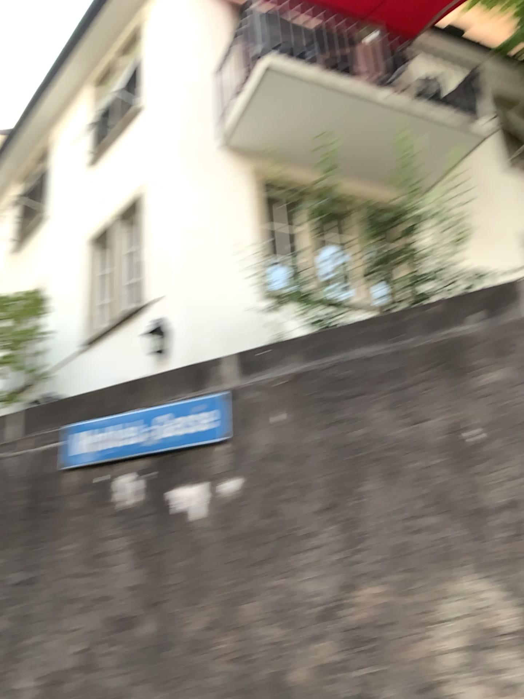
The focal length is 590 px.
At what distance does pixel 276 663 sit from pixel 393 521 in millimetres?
621

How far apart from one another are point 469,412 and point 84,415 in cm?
172

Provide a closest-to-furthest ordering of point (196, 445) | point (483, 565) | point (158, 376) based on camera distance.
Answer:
1. point (483, 565)
2. point (196, 445)
3. point (158, 376)

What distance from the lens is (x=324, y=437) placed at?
2203 mm

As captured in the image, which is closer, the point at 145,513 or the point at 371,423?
the point at 371,423

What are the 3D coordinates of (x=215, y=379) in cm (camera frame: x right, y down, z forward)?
(-20, 14, 250)

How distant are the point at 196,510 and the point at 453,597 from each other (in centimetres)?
100

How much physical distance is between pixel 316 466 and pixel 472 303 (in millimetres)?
824

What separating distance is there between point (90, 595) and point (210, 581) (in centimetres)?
57

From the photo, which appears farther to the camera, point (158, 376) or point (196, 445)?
point (158, 376)

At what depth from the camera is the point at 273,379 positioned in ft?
7.80

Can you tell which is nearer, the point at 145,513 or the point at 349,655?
the point at 349,655

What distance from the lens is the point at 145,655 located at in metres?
2.20

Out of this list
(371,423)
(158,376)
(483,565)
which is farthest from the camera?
(158,376)

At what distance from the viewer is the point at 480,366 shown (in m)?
2.04

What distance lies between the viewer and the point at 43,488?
8.96 feet

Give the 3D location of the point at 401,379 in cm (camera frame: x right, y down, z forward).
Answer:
(51, 12, 215)

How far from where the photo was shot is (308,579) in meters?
2.04

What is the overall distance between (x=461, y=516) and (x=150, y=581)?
1218 millimetres

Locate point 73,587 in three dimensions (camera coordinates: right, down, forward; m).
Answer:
(-0.79, 1.00, 2.46)

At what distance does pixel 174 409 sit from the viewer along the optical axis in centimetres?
252

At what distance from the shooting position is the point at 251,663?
202 centimetres

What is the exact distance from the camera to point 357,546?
6.57 ft
